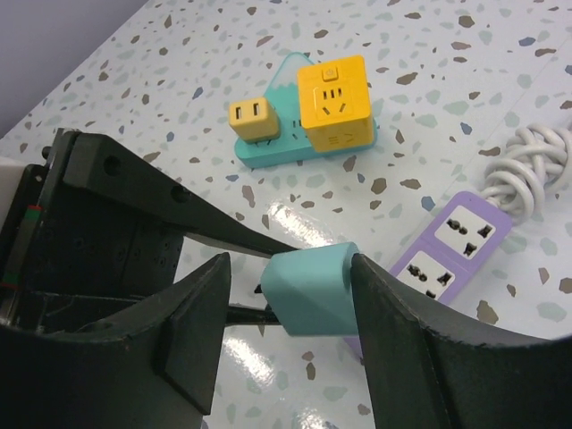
Starting at the yellow cube socket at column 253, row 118 in the picture, which horizontal direction leads away from the purple power strip, right or left?
[A] right [B] left
[B]
Consider two claims. First: the yellow cube socket is farther from the lens than the teal plug. Second: the teal plug is farther from the lens than the yellow cube socket. Which one is correct, the second claim or the first claim?
[A] the first claim [B] the second claim
[A]
Which way should the wrist camera pan, left or right, to push the purple power strip out of the image soonest?
[A] left [B] right
[A]
If this scene were split into depth-ordered layers for compositing, would the layer for the teal plug sit below the layer for the purple power strip?
[A] yes [B] no
[B]
